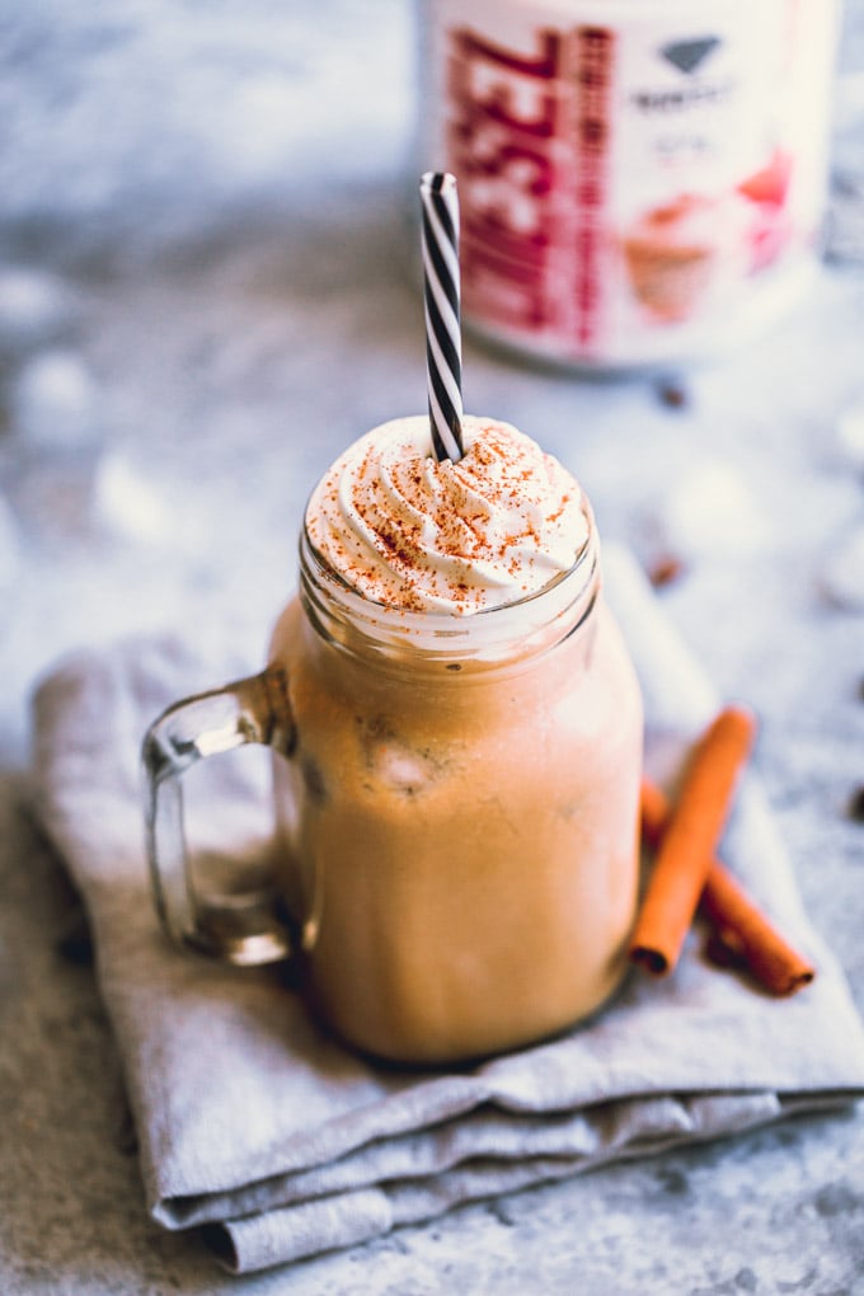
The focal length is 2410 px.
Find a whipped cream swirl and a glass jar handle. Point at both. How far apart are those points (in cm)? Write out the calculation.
Whipped cream swirl: at (446, 519), depth ≈ 52.9 cm
Glass jar handle: at (168, 830), depth ≈ 58.8 cm
Offset in the image plane ≈ 9.9 cm
Depth offset = 58.8 − 52.9 = 5.9 cm
Straight-line distance = √(offset in the image plane² + depth offset²) = √(9.9² + 5.9²) = 11.5 cm
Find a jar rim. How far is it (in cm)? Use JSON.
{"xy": [452, 627], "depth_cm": 51.7}
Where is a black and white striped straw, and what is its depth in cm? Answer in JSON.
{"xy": [444, 311], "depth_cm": 52.0}
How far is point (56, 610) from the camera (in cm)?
76.1
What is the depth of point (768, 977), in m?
0.610
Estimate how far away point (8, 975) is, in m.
0.644
